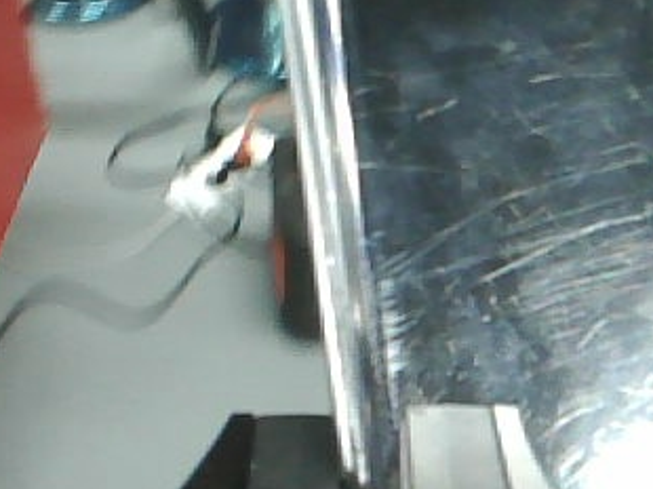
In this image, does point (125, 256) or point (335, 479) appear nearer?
point (335, 479)

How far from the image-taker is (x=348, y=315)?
131mm

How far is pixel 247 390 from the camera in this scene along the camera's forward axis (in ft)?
5.017

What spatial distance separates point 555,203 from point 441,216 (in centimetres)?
2.1

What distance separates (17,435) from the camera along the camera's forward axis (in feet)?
4.848

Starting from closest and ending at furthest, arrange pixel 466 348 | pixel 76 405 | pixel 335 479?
pixel 335 479
pixel 466 348
pixel 76 405

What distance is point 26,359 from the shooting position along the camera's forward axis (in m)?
1.573

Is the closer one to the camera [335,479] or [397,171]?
[335,479]

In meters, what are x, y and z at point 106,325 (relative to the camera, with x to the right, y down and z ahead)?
(-0.337, 0.123, 1.618)

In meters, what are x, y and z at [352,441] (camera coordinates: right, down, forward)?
(0.003, 0.020, 0.106)

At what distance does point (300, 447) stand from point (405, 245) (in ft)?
0.226

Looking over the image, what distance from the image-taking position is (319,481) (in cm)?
10.2

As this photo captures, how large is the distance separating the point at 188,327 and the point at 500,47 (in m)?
1.451

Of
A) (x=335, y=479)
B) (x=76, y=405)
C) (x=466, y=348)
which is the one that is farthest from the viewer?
(x=76, y=405)

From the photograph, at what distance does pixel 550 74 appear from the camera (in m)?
0.188

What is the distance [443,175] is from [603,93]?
0.036m

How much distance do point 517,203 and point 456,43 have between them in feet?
0.107

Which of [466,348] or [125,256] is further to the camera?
[125,256]

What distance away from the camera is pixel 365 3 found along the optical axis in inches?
7.45

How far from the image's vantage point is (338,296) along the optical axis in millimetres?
133

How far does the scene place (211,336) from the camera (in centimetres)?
159.8

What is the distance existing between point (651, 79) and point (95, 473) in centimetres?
133.3

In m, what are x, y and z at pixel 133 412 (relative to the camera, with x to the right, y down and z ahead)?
(-0.270, 0.234, 1.493)
